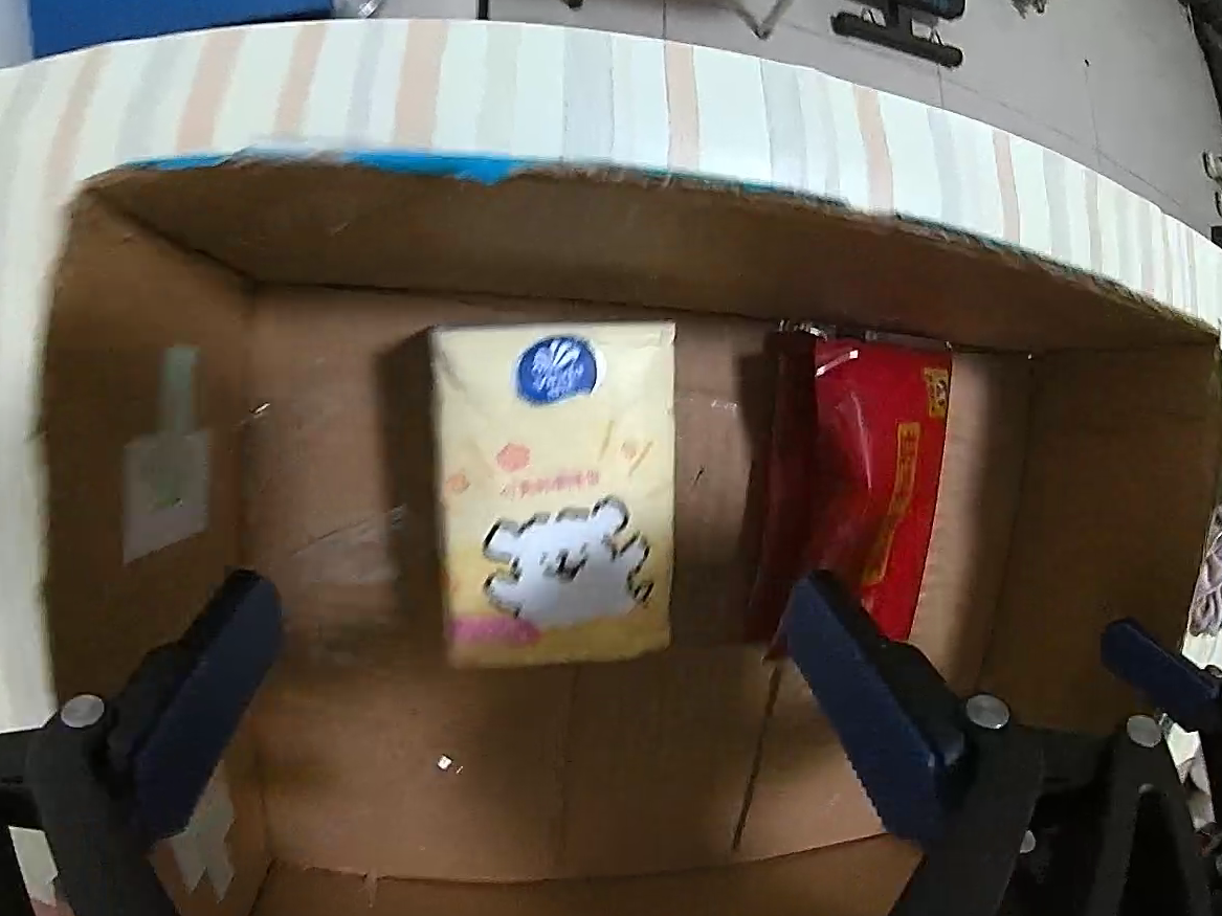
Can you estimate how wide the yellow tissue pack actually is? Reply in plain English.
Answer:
To grasp the yellow tissue pack, the gripper must open about 6.1 centimetres.
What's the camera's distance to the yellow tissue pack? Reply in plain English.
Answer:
Relative to the camera, the yellow tissue pack sits at a depth of 15.7 centimetres.
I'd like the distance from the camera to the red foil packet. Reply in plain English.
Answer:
From where the picture was taken, the red foil packet is about 18.2 centimetres away.
